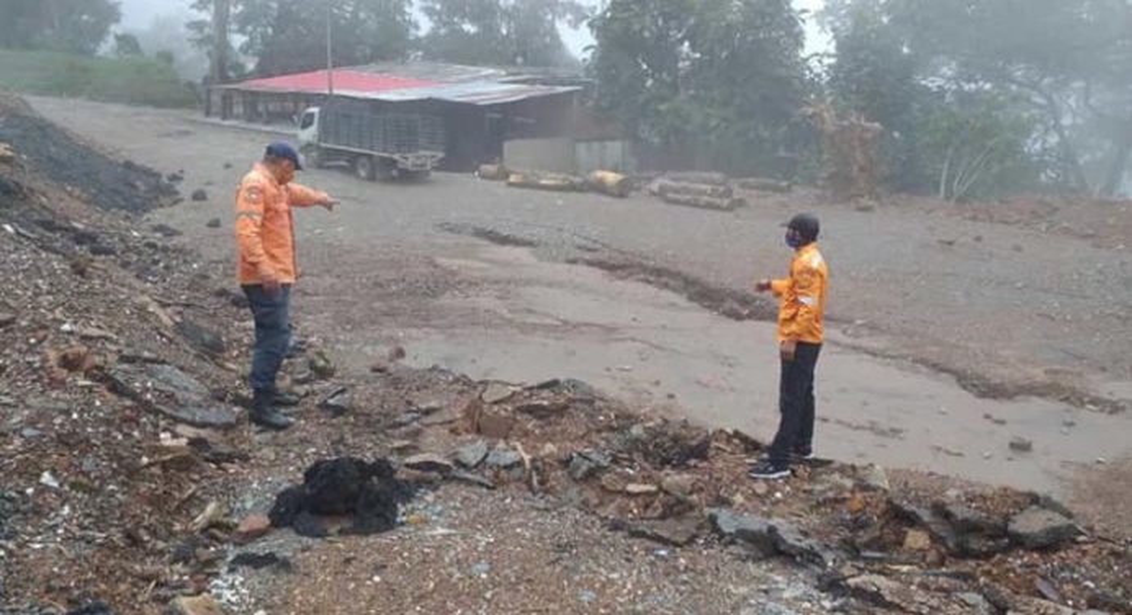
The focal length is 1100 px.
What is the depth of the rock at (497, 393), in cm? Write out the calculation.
Edges: (480, 395), (518, 389)
Actual span ≈ 26.9 cm
Span in pixels = √((518 - 480)² + (395 - 389)²) = 38 px
Distance = focal length · actual span / span in pixels = 1100 · 26.9 / 38 = 778.7 cm
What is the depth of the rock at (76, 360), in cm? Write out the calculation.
Edges: (56, 359), (97, 359)
Actual span ≈ 24.5 cm
Span in pixels = 97 - 56 = 41 px
Distance = focal length · actual span / span in pixels = 1100 · 24.5 / 41 = 657.3 cm
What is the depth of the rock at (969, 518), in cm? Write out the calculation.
Edges: (933, 507), (1004, 534)
Actual span ≈ 39.7 cm
Span in pixels = √((1004 - 933)² + (534 - 507)²) = 76 px
Distance = focal length · actual span / span in pixels = 1100 · 39.7 / 76 = 574.6 cm
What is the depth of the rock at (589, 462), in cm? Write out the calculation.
Edges: (566, 469), (611, 457)
Actual span ≈ 27.0 cm
Span in pixels = √((611 - 566)² + (469 - 457)²) = 47 px
Distance = focal length · actual span / span in pixels = 1100 · 27.0 / 47 = 631.9 cm
